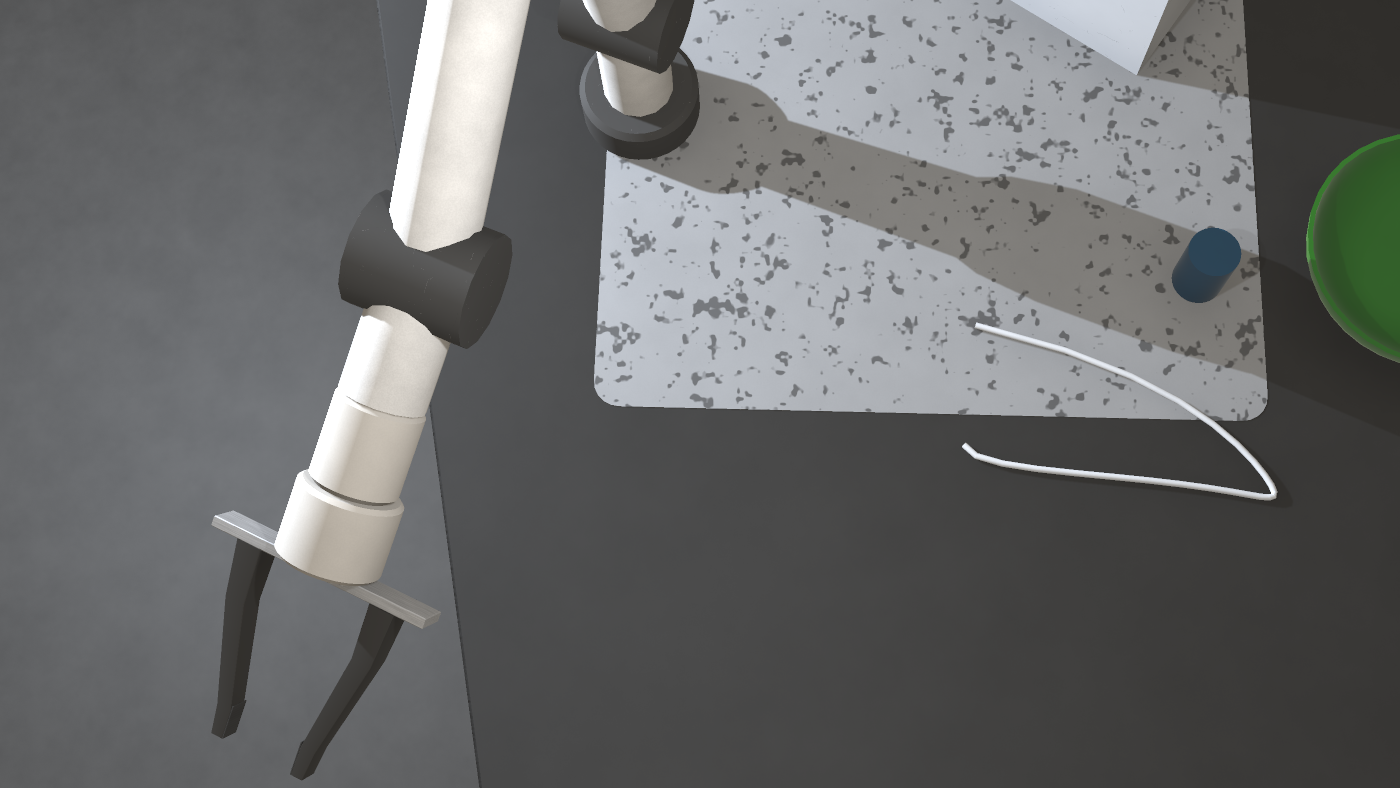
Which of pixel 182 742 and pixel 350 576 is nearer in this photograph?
pixel 350 576

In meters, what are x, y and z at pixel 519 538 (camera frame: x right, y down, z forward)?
(-0.113, 0.091, 1.109)

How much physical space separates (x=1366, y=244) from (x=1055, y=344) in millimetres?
214

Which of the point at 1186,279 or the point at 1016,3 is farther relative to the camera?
the point at 1016,3

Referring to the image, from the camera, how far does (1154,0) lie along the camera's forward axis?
110.4 centimetres

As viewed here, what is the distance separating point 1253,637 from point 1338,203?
28.5 cm

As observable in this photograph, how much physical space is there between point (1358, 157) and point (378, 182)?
1358 millimetres

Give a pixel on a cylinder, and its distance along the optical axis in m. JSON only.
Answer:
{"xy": [1206, 265], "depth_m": 1.096}

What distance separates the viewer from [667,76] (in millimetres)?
1131

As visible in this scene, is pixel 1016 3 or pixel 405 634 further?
pixel 405 634

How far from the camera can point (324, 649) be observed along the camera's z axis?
202.1 centimetres

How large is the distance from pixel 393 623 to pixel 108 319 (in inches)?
54.98

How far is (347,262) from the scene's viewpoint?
2.789 ft

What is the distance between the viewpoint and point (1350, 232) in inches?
44.96

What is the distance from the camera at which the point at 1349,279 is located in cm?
113.5

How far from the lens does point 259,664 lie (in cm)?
201.8

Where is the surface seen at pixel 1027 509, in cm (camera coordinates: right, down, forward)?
(20.4, 7.2, 110.3)

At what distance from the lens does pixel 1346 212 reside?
3.732ft
